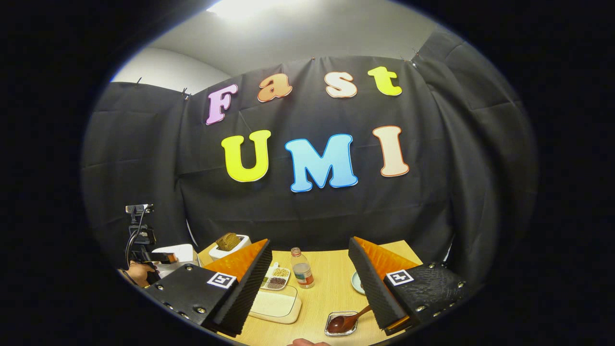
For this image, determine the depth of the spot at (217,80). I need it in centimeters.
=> 129.0 cm
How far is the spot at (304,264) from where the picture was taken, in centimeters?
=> 40.9 cm
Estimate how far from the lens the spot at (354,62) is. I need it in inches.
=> 28.8 in
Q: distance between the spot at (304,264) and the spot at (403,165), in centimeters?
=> 68.7 cm
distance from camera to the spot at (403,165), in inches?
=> 27.1 in
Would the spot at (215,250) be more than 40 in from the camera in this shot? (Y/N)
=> N
